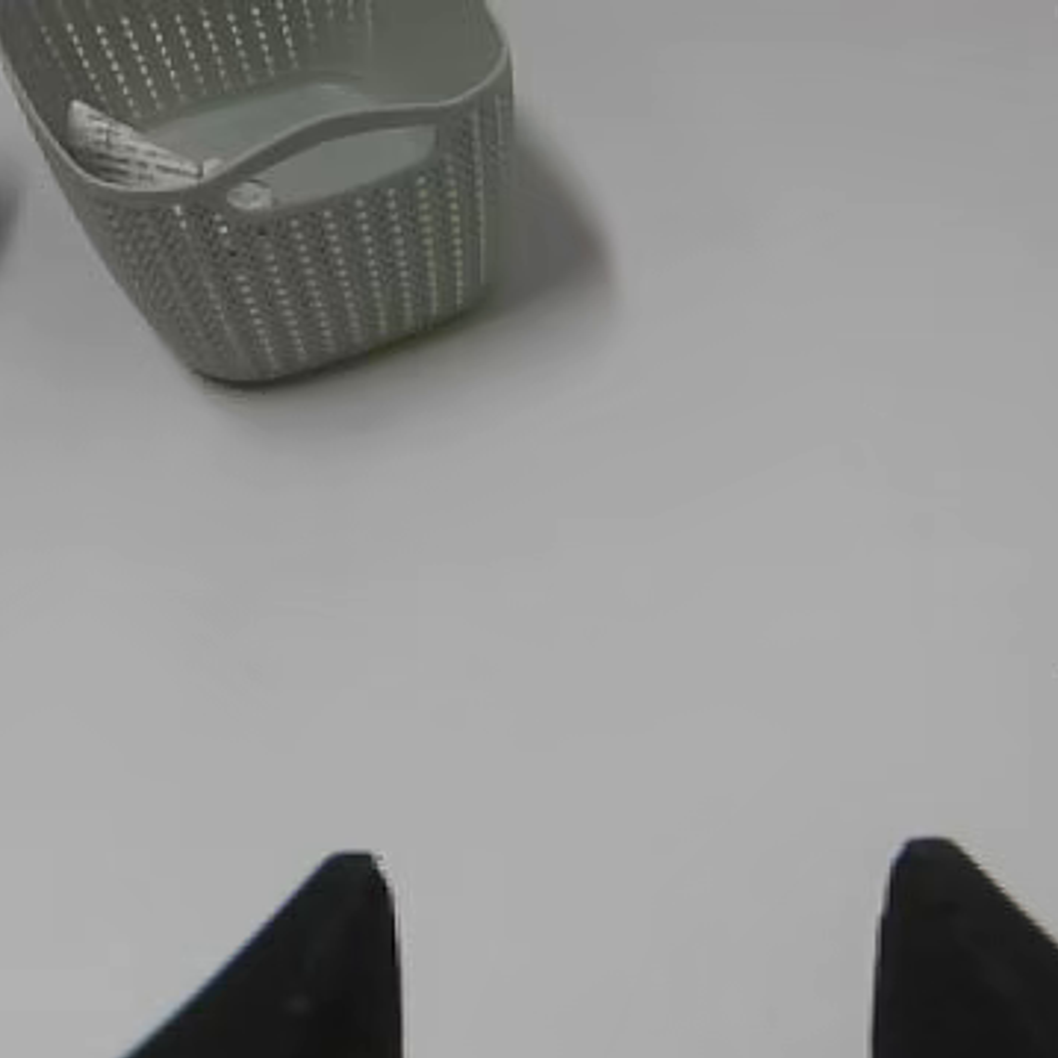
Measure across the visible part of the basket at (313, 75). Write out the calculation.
Physical size ≈ 13.7 cm
Opposite edges: (63, 191), (505, 191)
Size in pixels = 505 − 63 = 442 px
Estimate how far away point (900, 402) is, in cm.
48.1
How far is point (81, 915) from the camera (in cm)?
38.1
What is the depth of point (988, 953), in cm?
9.8
